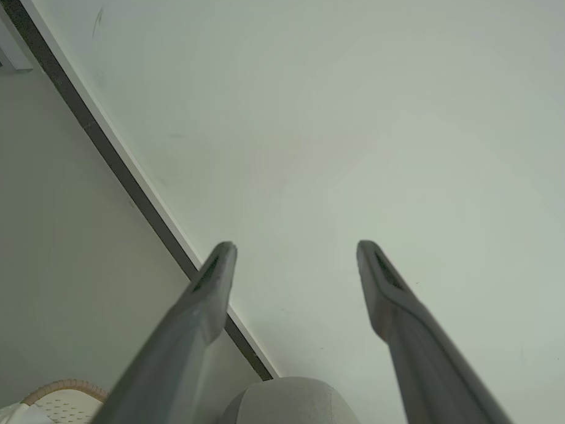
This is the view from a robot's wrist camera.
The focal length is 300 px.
The range from the camera to the point at (297, 302) is 879 millimeters.
The Euclidean distance from the point at (297, 302) to the point at (94, 279) measures 526 millimeters.
The point at (229, 84) appears at a camera distance of 652 millimeters.
Straight-line distance, the point at (229, 84) to the point at (387, 177): 410 millimeters.
The depth at the point at (387, 177) is 703 millimeters.
For the point at (94, 279) versus the point at (7, 364), closer to the camera is the point at (7, 364).
The distance between the lens and the point at (513, 17) is 551 millimeters.
The camera is separated from the point at (269, 23) by 600 millimeters.
